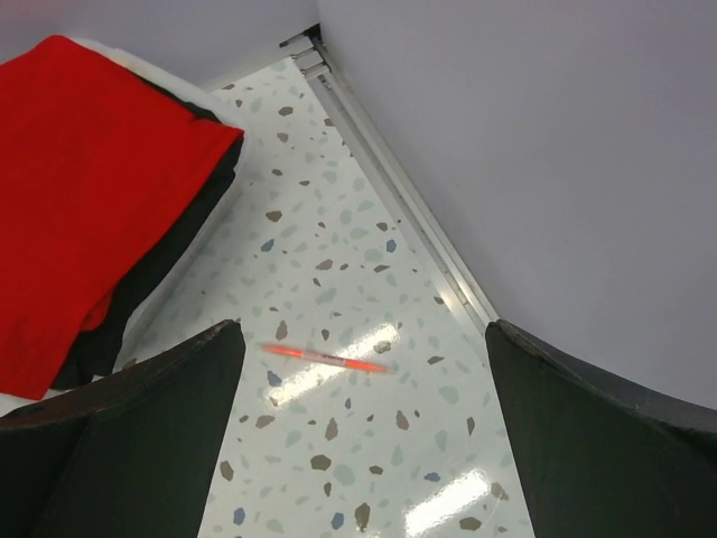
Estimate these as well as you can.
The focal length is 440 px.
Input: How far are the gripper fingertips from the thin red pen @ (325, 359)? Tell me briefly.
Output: roughly 13.4 inches
